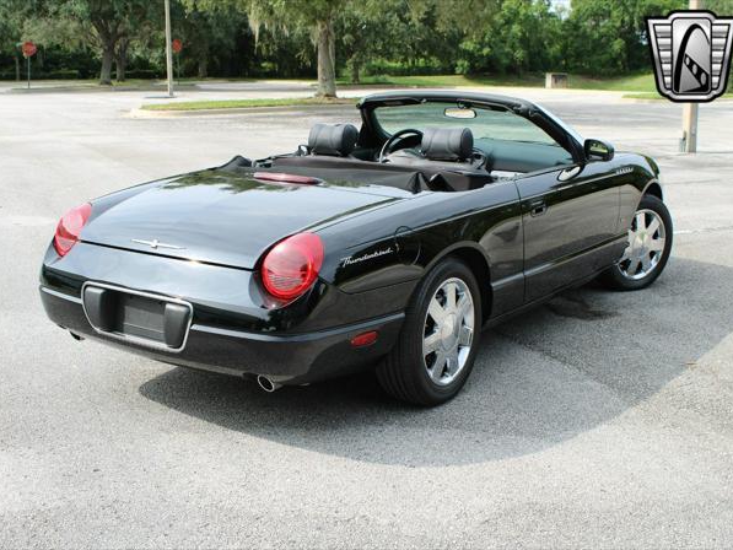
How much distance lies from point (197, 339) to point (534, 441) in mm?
1534

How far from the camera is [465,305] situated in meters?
4.52

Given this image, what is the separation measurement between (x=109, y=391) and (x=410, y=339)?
160 cm

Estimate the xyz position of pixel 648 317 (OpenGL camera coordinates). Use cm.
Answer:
(184, -28, -601)

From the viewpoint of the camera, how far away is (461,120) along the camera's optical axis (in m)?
5.48

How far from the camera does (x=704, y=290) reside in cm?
677

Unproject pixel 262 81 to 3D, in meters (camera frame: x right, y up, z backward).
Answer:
(-6.97, 12.91, -61.46)

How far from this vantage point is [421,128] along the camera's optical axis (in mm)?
5766

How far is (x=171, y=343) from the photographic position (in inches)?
153

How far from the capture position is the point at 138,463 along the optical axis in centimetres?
379

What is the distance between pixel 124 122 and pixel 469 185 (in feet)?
67.8

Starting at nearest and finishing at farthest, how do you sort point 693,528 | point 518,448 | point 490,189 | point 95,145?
point 693,528 < point 518,448 < point 490,189 < point 95,145

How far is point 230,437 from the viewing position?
13.3 feet

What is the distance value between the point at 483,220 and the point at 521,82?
208ft

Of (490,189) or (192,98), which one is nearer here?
(490,189)

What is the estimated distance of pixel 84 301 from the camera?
4.15 m

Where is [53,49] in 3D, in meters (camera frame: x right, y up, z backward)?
(-22.48, 16.18, -66.11)

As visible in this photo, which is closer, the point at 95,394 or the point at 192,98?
the point at 95,394

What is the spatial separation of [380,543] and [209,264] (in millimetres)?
1399

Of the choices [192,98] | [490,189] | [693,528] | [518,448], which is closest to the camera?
[693,528]

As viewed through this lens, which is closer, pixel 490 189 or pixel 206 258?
pixel 206 258

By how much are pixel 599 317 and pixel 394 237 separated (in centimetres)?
242

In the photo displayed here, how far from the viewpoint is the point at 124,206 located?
452 centimetres
